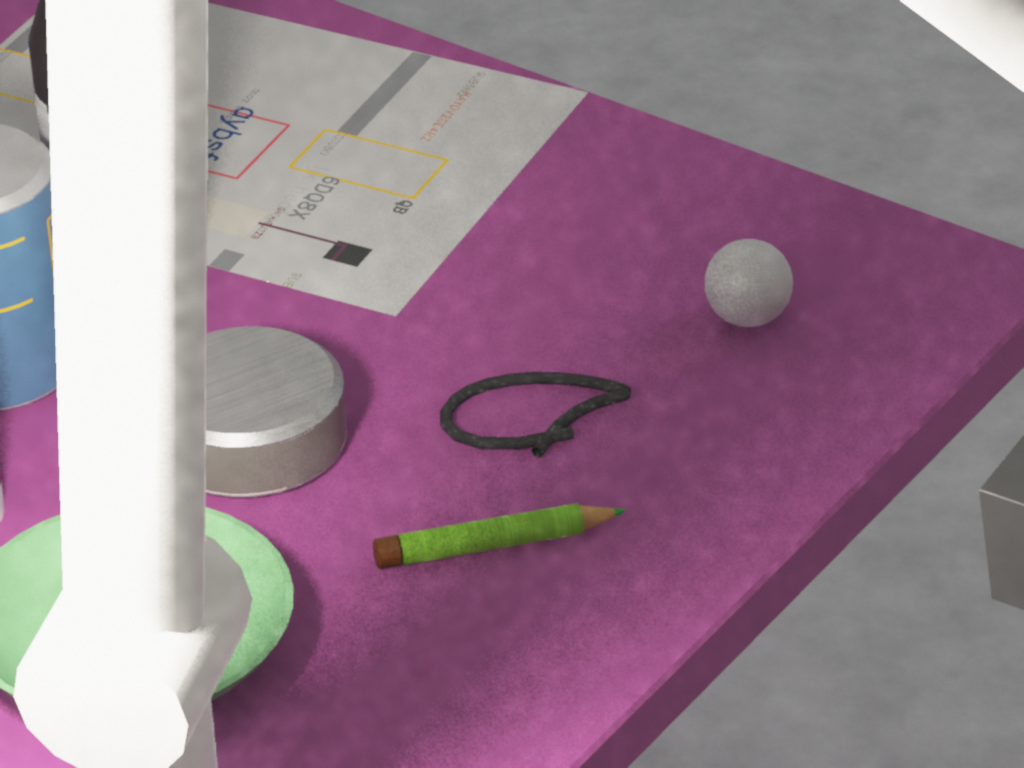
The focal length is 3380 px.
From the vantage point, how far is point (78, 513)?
3.604 feet

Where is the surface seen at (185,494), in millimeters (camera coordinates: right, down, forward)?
(-106, 36, 1095)

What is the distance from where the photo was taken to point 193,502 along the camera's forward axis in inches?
43.43

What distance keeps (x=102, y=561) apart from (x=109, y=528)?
0.050 ft

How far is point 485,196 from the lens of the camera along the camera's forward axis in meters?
1.622

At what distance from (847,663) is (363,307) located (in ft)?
3.368

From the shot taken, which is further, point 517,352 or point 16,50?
point 16,50

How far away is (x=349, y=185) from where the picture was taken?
1632 mm

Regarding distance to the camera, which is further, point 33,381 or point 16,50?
point 16,50

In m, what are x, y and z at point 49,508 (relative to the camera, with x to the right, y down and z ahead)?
(-0.197, 0.053, 1.439)

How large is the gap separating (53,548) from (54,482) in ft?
0.241

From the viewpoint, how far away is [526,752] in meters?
1.311

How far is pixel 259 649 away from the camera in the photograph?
1336mm

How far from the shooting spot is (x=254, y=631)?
4.440ft

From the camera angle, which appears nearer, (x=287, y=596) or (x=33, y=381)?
(x=287, y=596)

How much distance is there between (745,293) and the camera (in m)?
1.507

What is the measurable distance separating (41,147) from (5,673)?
0.254 m

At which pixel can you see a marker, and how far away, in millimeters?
[488, 534], 1401 millimeters
